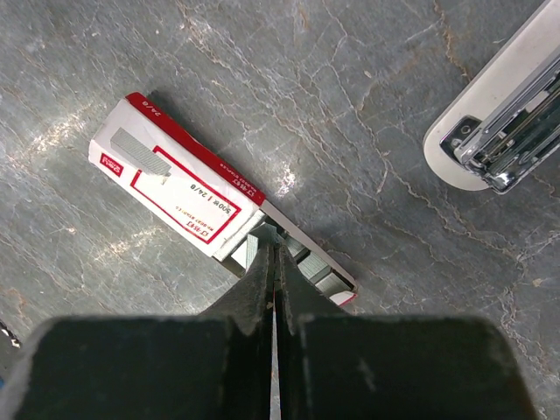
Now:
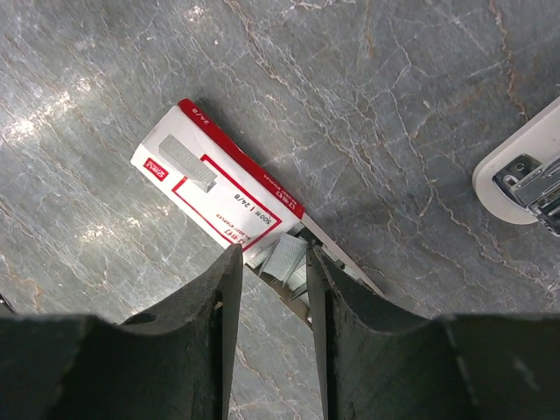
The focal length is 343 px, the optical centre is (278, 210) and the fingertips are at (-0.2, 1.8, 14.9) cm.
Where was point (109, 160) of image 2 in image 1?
[72, 161]
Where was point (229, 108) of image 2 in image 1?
[178, 98]
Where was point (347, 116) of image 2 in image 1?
[292, 95]
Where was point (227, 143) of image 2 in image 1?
[178, 132]
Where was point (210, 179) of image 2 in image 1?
[164, 171]
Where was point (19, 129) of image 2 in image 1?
out of view
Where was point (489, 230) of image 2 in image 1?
[449, 201]
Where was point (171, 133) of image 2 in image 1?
[122, 126]
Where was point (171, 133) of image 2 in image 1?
[121, 126]
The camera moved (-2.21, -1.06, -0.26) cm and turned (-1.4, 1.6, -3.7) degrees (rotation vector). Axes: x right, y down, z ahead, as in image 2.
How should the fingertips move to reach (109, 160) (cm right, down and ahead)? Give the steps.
In image 1: (72, 161)
Lens distortion: small
Corrected for the turn = (72, 161) rotated by (1.4, -1.6, 3.7) degrees = (62, 138)
Shift in x = 62 - 109 = -47 px
Pixels from centre = 62 - 278 = -216 px
Depth = (focal length * move right - pixels from centre * move ahead) / shift = (343 * (-2.21) - (-216) * (-0.26)) / (-47) = (-758.03 - 56.16) / (-47) = -814.19 / (-47) = 17.3 cm
Right of the camera = (x - centre x) * depth / focal length = (109 - 278) * 17.3 / 343 = -8.5 cm
Down from the camera = (y - centre y) * depth / focal length = (160 - 210) * 17.3 / 343 = -2.5 cm
From the fingertips = (right, down, depth) - fingertips = (-8.5, -2.5, 17.3) - (-0.2, 1.8, 14.9) = (-8.3, -4.3, 2.4) cm
Between the fingers? no
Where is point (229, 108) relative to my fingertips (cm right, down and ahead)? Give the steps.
In image 1: (178, 98)
Lens distortion: small
Corrected for the turn = (178, 98) rotated by (1.4, -1.6, 3.7) degrees = (174, 81)
Shift in x = 174 - 229 = -55 px
Pixels from centre = 174 - 278 = -104 px
Depth = (focal length * move right - pixels from centre * move ahead) / shift = (343 * (-2.21) - (-104) * (-0.26)) / (-55) = (-758.03 - 27.04) / (-55) = -785.07 / (-55) = 14.3 cm
Right of the camera = (x - centre x) * depth / focal length = (229 - 278) * 14.3 / 343 = -2.0 cm
Down from the camera = (y - centre y) * depth / focal length = (108 - 210) * 14.3 / 343 = -4.3 cm
From the fingertips = (right, down, depth) - fingertips = (-2.0, -4.3, 14.3) - (-0.2, 1.8, 14.9) = (-1.8, -6.1, -0.6) cm
Between the fingers? no
